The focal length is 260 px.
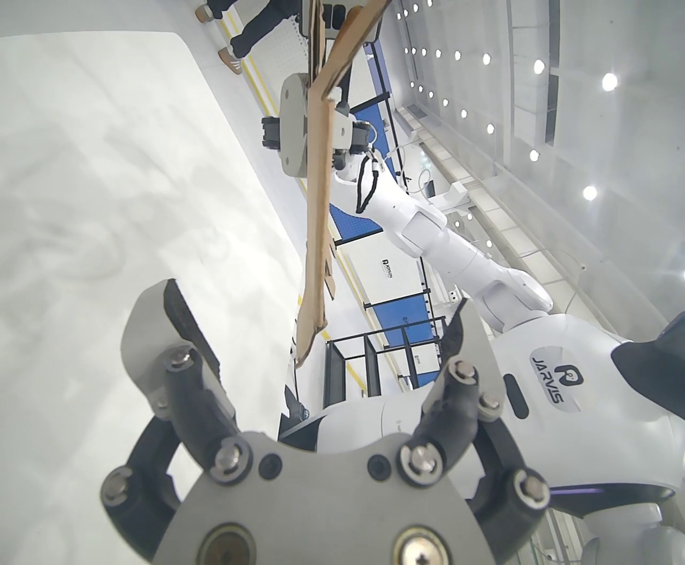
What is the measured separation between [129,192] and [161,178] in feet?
0.210

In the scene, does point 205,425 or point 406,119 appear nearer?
point 205,425

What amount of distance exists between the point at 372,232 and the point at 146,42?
332.9 cm

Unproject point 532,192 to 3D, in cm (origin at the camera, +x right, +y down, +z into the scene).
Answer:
(338.3, -156.2, 406.2)

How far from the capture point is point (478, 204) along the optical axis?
16.755ft

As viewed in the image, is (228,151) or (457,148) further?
(457,148)

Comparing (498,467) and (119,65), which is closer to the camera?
(498,467)

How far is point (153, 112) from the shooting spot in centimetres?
35.0

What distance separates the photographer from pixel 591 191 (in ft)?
10.245

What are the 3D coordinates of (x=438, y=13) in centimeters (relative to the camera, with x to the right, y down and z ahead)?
(201.5, -498.7, 425.7)

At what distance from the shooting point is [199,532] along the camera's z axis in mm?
46

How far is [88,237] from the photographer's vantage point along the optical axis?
23.6cm

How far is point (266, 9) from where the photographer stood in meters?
1.673

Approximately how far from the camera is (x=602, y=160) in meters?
2.823

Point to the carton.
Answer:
(316, 214)

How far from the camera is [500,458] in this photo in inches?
2.49

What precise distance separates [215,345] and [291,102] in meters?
0.326

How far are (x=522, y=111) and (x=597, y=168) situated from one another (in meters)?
1.515
